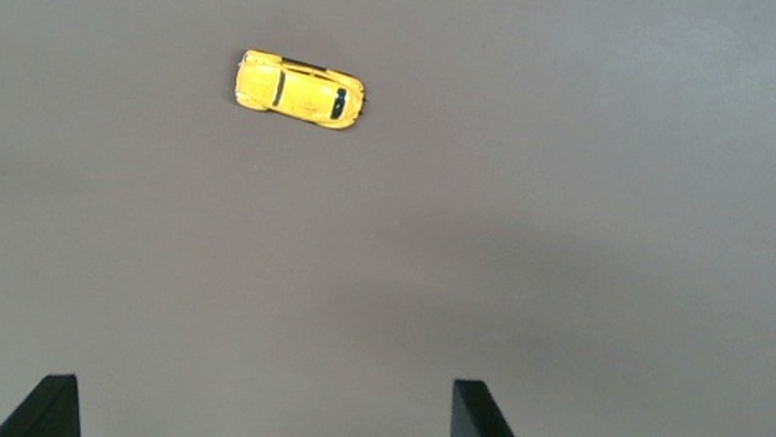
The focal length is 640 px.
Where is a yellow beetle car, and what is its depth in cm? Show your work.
Pixel: (299, 89)
Edge pixels: (236, 75), (362, 106)
Span in pixels = sqrt((362 - 236)^2 + (106 - 75)^2) = 130 px
Real span: about 10.7 cm
Depth = focal length * real span / span in pixels = 640 * 10.7 / 130 = 52.7 cm
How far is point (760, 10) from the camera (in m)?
0.517
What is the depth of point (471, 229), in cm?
56.7
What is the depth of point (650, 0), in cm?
51.8
